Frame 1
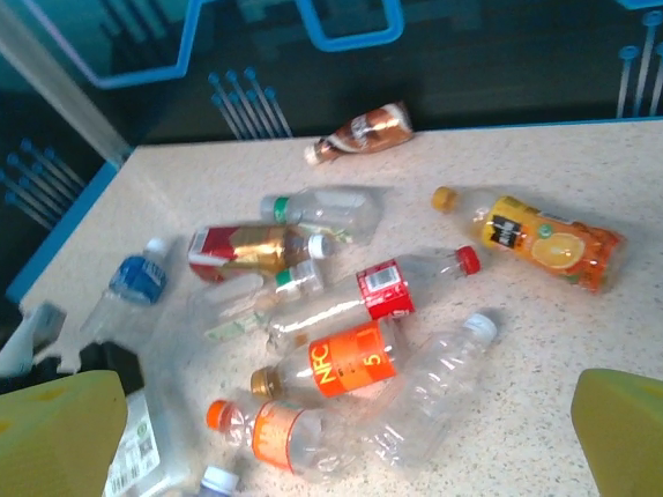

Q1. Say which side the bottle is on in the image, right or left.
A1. right

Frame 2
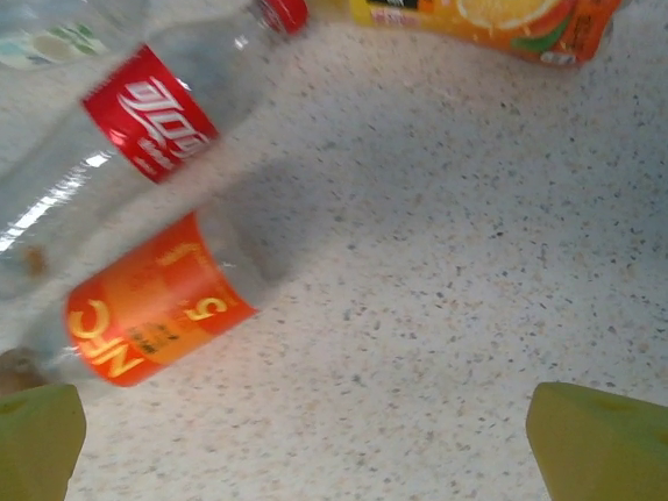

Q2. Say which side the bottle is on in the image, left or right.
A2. left

